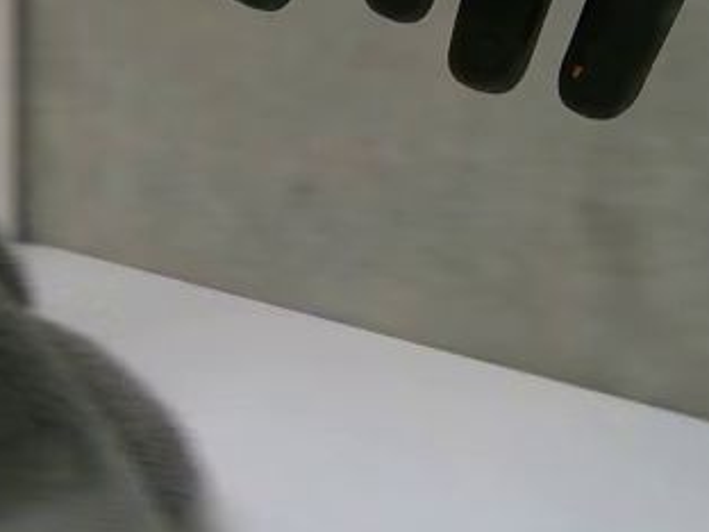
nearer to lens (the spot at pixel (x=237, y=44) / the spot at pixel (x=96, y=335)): the spot at pixel (x=96, y=335)
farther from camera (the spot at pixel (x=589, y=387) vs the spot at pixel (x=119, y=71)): the spot at pixel (x=119, y=71)
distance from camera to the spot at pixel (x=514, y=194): 61.3 cm
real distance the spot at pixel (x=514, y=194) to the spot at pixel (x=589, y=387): 13.6 cm
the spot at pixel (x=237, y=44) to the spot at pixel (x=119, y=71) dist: 14.4 cm
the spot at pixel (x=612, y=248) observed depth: 58.4 cm
